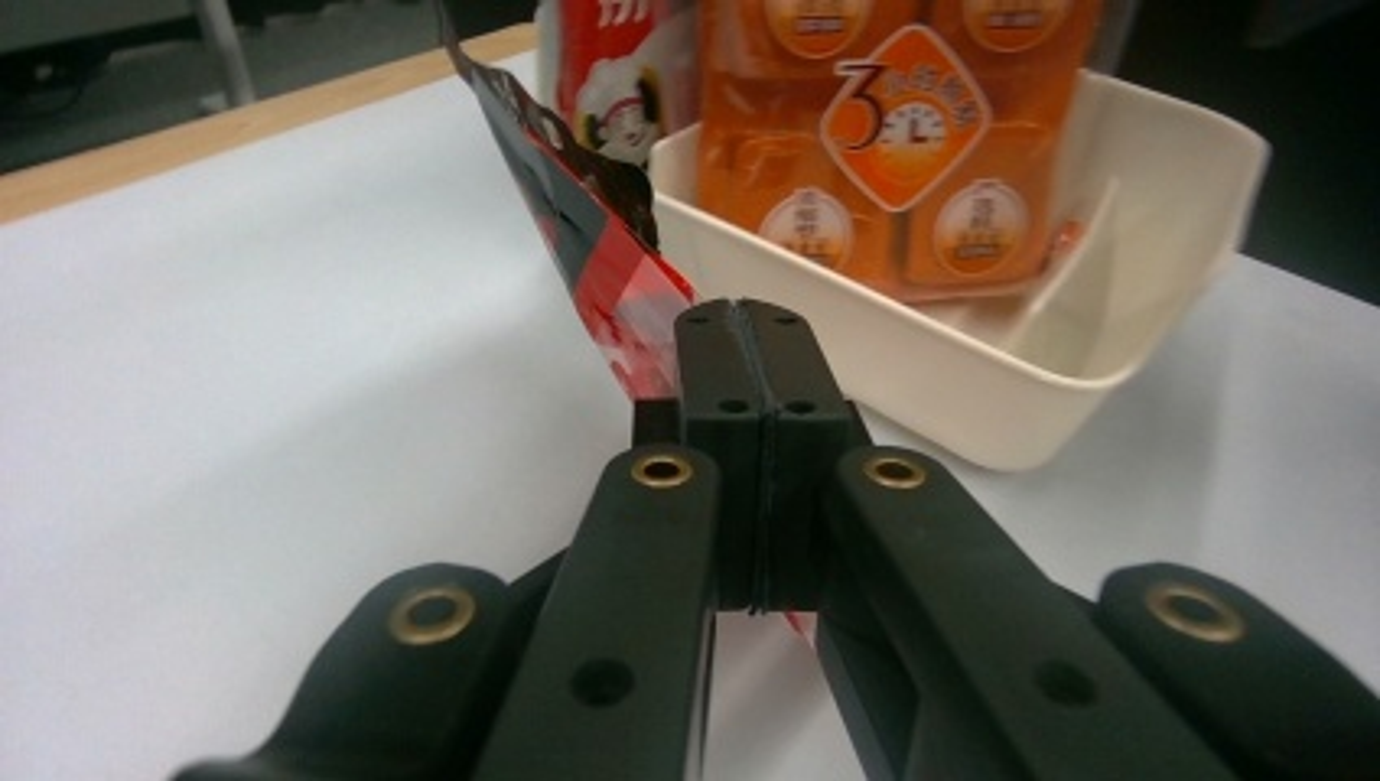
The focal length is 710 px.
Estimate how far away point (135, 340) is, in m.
0.237
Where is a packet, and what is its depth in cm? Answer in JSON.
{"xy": [883, 109], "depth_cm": 24.2}
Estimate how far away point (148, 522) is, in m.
0.191
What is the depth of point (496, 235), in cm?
30.4
